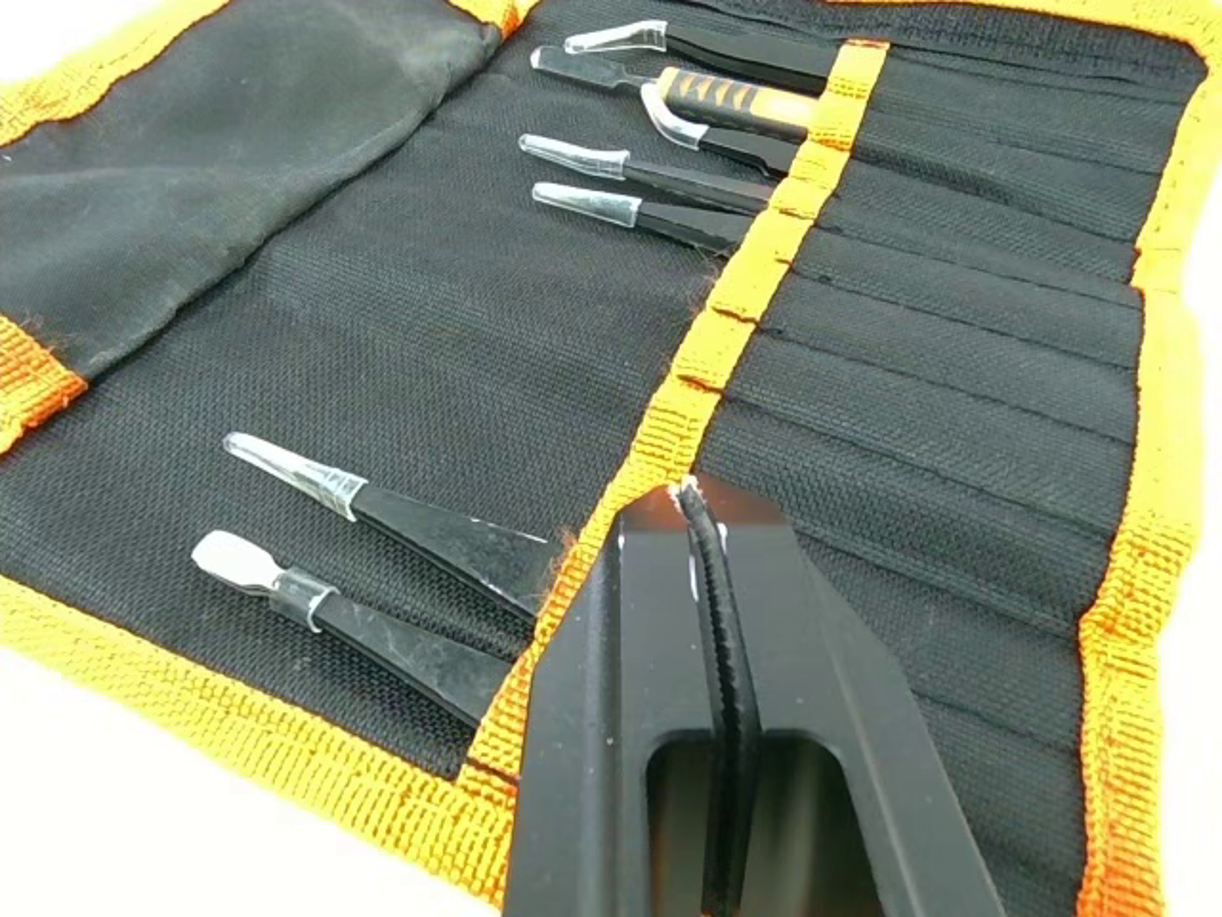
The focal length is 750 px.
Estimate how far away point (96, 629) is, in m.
0.100
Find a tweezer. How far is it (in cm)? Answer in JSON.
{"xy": [736, 195], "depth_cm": 15.1}
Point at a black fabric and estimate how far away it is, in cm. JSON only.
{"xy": [218, 142], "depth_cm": 15.2}
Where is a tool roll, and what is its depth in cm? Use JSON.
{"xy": [273, 230], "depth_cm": 14.4}
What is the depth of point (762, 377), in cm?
12.2
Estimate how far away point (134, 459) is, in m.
0.115
